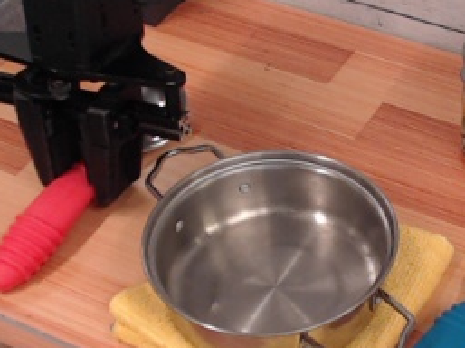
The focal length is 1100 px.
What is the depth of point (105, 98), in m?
0.463
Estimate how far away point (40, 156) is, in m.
0.483
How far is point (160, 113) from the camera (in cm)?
46.1
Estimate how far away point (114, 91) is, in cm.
46.2
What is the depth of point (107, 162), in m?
0.470
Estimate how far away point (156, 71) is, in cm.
45.4
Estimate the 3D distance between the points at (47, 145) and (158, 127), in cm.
5.7
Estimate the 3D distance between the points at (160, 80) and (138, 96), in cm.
2.8
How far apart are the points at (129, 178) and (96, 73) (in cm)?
6.2
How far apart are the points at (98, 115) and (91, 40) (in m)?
0.031
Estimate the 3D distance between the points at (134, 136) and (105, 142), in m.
0.015
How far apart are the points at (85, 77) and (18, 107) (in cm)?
3.9
